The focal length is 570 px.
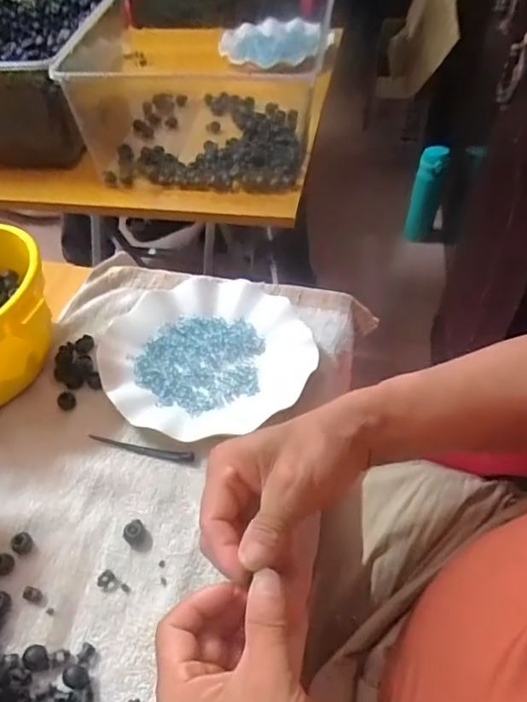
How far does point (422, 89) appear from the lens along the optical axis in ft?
5.024

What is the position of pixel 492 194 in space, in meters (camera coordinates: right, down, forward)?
(0.510, -0.344, 1.382)

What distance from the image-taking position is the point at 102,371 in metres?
0.482

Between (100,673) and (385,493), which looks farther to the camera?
(385,493)

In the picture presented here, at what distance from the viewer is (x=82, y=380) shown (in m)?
0.498

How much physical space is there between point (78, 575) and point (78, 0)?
2.615 feet

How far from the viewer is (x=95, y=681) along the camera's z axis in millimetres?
330

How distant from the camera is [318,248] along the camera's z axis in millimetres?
1435

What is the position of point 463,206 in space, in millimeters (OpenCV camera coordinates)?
(456, -325, 1407)

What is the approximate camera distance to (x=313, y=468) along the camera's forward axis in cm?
32.8

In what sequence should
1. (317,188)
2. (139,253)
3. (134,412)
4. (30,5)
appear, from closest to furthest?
1. (134,412)
2. (30,5)
3. (139,253)
4. (317,188)

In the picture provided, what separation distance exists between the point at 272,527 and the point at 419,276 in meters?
1.280

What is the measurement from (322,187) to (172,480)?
1513 millimetres

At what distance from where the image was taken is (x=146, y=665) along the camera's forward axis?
339 mm

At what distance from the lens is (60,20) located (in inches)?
32.77

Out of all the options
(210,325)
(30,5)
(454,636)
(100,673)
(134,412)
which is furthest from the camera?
(30,5)

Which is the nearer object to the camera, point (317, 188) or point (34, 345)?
point (34, 345)

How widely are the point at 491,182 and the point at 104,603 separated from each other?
1.291 meters

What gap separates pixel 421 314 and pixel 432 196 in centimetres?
30.9

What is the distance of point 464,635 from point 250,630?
11.2cm

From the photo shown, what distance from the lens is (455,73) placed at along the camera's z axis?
147.9cm

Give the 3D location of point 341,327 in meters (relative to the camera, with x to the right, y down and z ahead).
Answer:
(0.071, -0.019, 0.553)

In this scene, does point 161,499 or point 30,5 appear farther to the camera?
point 30,5
